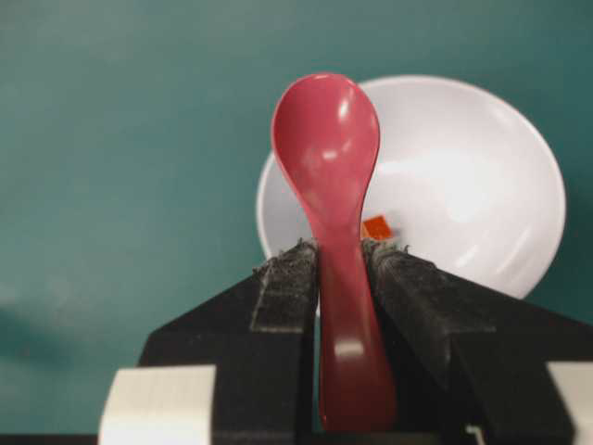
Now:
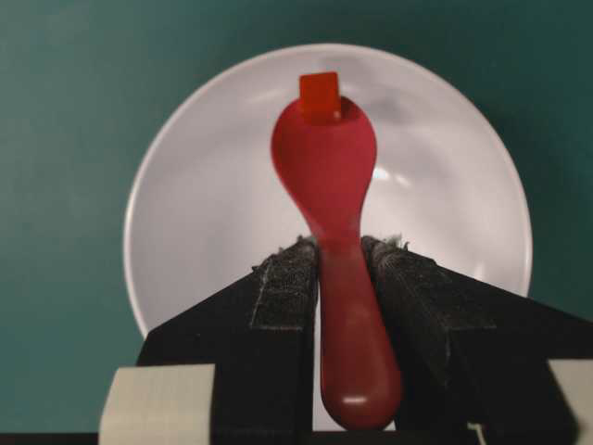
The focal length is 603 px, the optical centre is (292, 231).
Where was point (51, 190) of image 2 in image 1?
[180, 198]
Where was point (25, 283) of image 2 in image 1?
[146, 264]
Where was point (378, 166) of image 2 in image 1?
[440, 180]
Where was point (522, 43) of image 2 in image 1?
[545, 116]
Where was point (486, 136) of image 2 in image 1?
[524, 128]
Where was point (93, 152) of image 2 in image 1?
[217, 173]
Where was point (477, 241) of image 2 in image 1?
[520, 214]
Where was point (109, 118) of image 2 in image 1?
[234, 151]
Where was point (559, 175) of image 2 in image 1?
[580, 202]
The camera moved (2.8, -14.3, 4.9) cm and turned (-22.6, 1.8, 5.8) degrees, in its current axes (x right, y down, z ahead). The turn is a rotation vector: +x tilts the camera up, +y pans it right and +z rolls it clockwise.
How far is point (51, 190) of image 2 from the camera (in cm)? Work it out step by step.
In image 1: (180, 198)
Lens distortion: small
Without the rotation = (180, 198) rotated by (22.6, -1.8, -5.8) degrees = (131, -46)
Disparity in y = -46 − 190 = -236 px
Pixels from centre = -46 − 231 = -277 px
Depth = (focal length × move down − pixels from centre × move ahead) ÷ disparity = (603 × (-14.3) − (-277) × 4.9) ÷ (-236) = (-8622.9 − (-1357.3)) ÷ (-236) = -7265.6 ÷ (-236) = 30.8 cm
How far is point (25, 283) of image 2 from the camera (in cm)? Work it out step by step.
In image 1: (146, 264)
Lens distortion: small
Without the rotation = (146, 264) rotated by (22.6, -1.8, -5.8) degrees = (109, 35)
Disparity in y = 35 − 283 = -248 px
Pixels from centre = 35 − 231 = -196 px
Depth = (focal length × move down − pixels from centre × move ahead) ÷ disparity = (603 × (-14.3) − (-196) × 4.9) ÷ (-248) = (-8622.9 − (-960.4)) ÷ (-248) = -7662.5 ÷ (-248) = 30.9 cm
